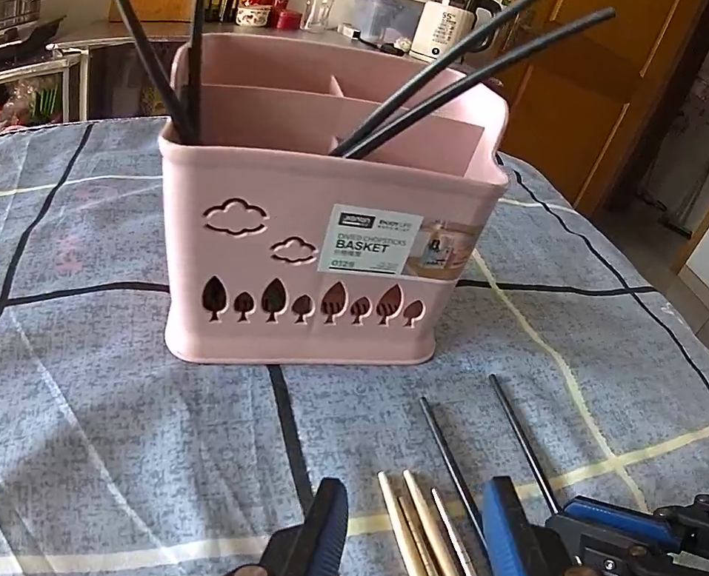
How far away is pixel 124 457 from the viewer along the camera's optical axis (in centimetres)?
16.3

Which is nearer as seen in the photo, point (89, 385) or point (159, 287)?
point (89, 385)

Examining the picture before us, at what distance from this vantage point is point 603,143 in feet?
5.128

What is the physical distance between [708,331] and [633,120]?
1093 millimetres

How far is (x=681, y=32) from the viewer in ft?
4.070

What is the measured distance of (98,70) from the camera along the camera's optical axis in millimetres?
992

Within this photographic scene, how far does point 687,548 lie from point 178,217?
0.845ft

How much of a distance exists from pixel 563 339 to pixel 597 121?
1580mm

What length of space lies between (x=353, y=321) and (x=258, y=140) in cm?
10.0

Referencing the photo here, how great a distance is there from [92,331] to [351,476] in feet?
0.501

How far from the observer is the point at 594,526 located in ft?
0.495

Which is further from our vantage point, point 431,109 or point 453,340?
point 453,340

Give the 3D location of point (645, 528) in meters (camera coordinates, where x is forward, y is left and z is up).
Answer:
(0.143, -0.122, -0.098)

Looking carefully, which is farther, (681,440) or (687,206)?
(687,206)

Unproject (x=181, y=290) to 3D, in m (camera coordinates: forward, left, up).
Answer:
(0.197, 0.078, 0.001)

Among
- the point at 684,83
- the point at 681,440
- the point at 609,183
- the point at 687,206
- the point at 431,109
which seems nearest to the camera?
the point at 431,109

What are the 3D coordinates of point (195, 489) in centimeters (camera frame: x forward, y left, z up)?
(15.8, 6.5, -7.5)

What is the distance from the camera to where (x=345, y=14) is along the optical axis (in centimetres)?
133.1

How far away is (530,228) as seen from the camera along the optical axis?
16.37 inches

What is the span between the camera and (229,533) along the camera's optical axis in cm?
14.8

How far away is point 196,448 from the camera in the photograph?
0.569ft

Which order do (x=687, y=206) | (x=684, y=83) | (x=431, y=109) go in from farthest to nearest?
(x=687, y=206) → (x=684, y=83) → (x=431, y=109)

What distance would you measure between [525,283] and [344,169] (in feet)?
0.715
